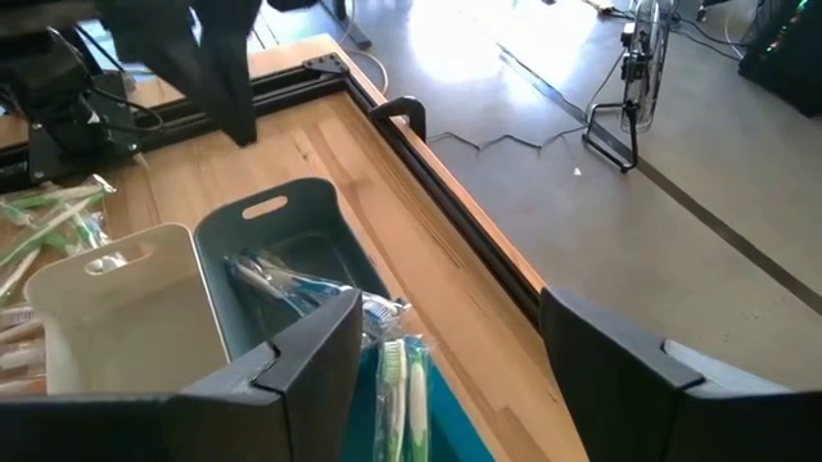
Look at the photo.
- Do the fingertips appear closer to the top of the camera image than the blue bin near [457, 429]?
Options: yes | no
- yes
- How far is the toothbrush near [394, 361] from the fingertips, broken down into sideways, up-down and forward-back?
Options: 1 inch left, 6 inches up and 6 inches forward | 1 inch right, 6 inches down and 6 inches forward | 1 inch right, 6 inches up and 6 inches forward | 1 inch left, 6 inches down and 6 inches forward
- 1 inch left, 6 inches down and 6 inches forward
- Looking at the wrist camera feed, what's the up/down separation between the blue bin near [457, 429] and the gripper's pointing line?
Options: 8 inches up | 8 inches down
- 8 inches down
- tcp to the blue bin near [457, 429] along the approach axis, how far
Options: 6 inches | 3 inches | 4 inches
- 6 inches
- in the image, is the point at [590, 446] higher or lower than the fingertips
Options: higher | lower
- lower
